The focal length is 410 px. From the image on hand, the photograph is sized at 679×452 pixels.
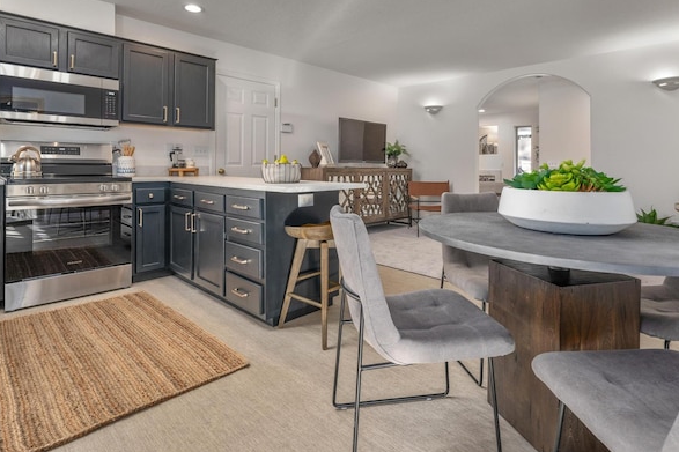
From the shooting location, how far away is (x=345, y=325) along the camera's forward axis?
278 centimetres

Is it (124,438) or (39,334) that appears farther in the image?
(39,334)

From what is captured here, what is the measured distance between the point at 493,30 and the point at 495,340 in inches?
171

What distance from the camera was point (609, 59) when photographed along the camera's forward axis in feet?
17.6

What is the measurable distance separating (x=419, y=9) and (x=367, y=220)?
3.18m

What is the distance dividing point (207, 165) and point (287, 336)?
9.58ft

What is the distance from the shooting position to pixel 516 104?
9.69 m

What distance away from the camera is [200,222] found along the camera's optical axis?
3238mm

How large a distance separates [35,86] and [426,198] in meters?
5.83

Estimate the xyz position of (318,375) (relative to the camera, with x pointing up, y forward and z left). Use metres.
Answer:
(-0.76, 2.07, 0.11)

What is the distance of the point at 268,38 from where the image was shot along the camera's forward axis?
479 cm

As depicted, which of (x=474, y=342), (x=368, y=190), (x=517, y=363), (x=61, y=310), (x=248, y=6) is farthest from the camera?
(x=368, y=190)

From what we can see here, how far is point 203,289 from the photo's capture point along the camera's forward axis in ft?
11.2

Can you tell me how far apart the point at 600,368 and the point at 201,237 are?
2.83 meters

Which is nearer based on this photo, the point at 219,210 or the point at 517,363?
the point at 517,363

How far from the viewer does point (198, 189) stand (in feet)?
10.7

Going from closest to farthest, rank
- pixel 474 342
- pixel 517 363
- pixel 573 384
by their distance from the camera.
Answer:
pixel 573 384 < pixel 474 342 < pixel 517 363

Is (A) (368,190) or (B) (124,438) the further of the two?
(A) (368,190)

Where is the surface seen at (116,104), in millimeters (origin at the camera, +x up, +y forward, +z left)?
(1095, 3633, 2012)

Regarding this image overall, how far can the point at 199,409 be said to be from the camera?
1.76m

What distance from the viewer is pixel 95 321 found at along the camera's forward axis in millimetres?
2709

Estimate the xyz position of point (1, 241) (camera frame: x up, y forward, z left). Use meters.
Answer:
(-0.11, 2.89, 2.41)

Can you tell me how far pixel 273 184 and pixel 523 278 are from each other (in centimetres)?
168
